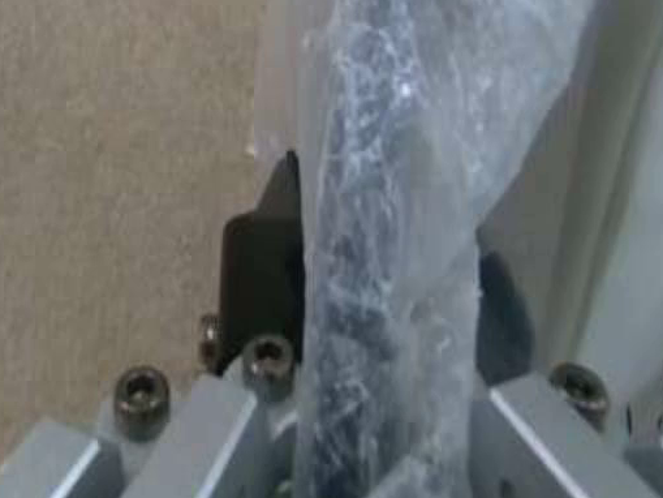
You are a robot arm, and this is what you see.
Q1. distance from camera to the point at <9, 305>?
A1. That's 40 centimetres.

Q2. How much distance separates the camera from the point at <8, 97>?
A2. The point at <8, 97> sits about 44 centimetres away.

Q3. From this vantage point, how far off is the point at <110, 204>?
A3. The depth is 44 centimetres.

